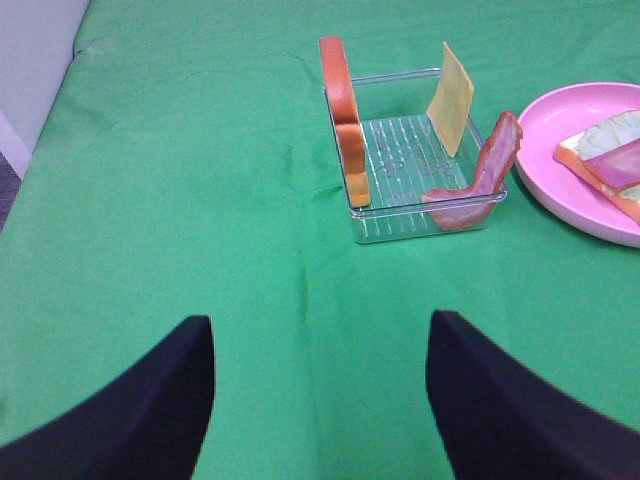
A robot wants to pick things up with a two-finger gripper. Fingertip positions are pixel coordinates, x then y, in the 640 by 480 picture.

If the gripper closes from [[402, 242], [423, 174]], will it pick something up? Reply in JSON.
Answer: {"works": true}

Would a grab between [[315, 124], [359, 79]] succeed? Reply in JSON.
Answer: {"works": false, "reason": "slips"}

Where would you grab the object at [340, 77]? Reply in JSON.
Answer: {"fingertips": [[418, 139], [527, 148]]}

